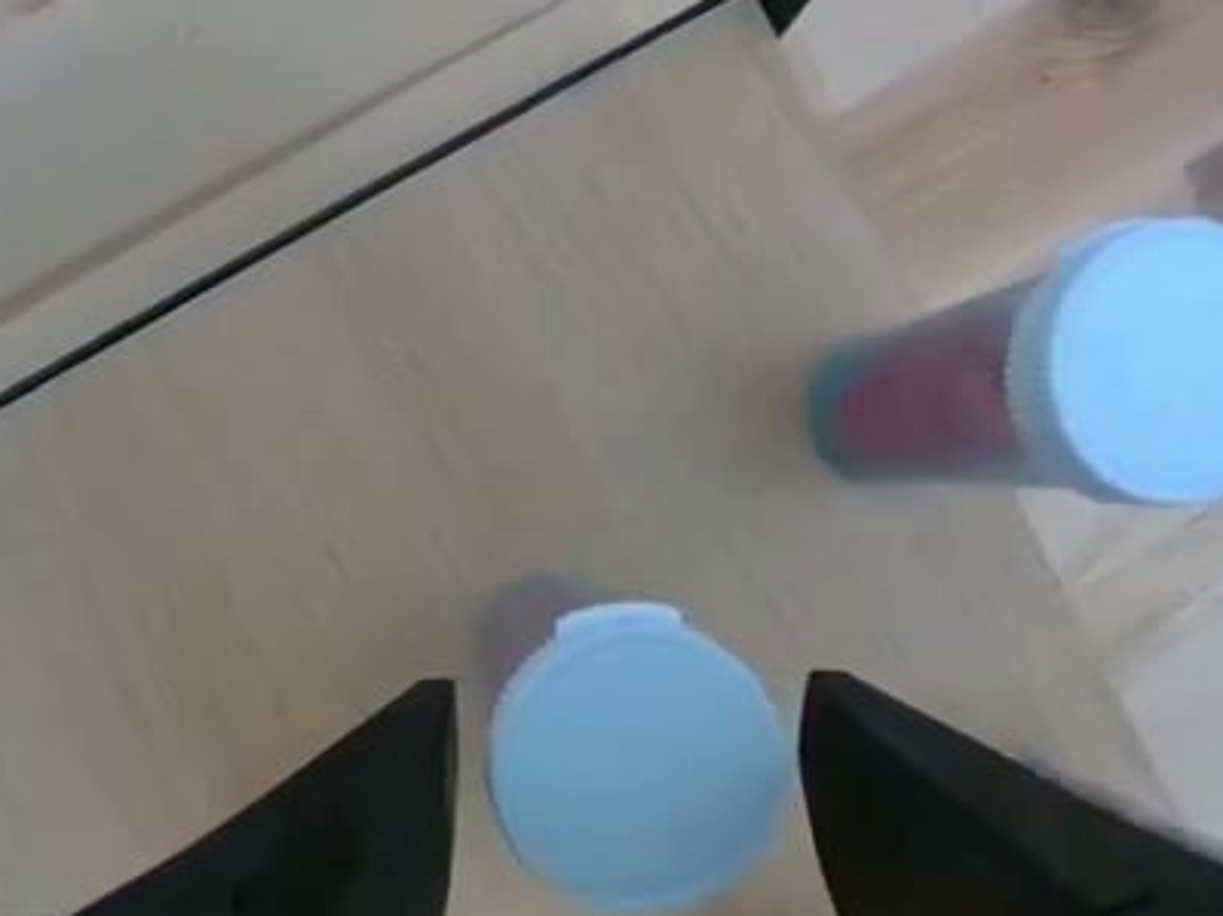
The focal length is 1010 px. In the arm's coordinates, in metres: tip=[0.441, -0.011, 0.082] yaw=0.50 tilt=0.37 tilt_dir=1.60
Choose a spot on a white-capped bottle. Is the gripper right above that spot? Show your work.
White-capped bottle: pixel (636, 755)
Going straight down, the gripper lands at: (629, 718)
Offset right in the picture ≈ -0.004 m
Offset up in the picture ≈ 0.000 m
Picture right, in the arm's axes = (cos(yaw), sin(yaw)) = (cos(0.50), sin(0.50)) = (0.878, 0.479)
Picture up, in the arm's axes = (-sin(yaw), cos(yaw)) = (-0.479, 0.878)
Move = offset right × picture right + offset up × picture up = -0.004 × (0.878, 0.479) + 0.000 × (-0.479, 0.878) = (-0.004, -0.002) m
Target = tip + move = (0.441, -0.011) + (-0.004, -0.002) = (0.437, -0.013) m
Length of the move = √((-0.004)² + (-0.002)²) = 0.004 m
Lined up (within 0.02 m)? 0.004 < 0.02, so yes
